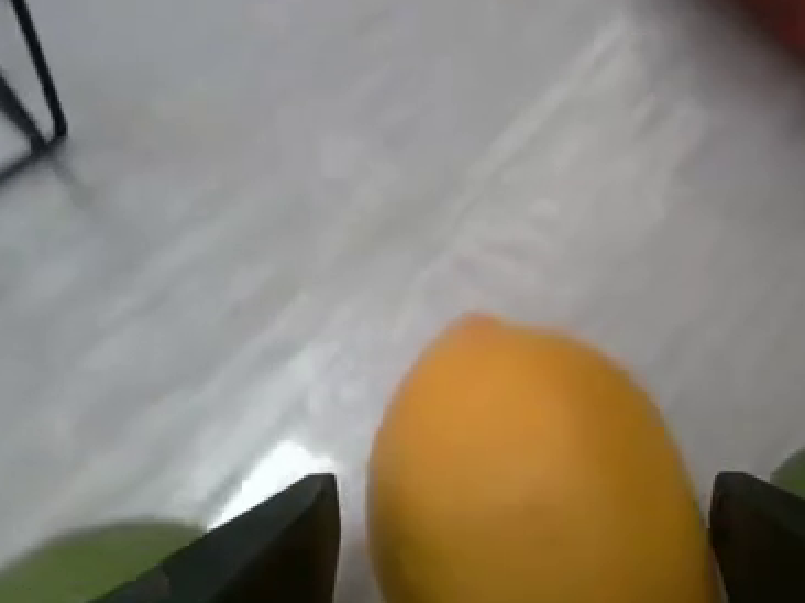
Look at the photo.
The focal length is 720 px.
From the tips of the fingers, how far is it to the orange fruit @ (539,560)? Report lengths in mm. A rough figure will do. 16
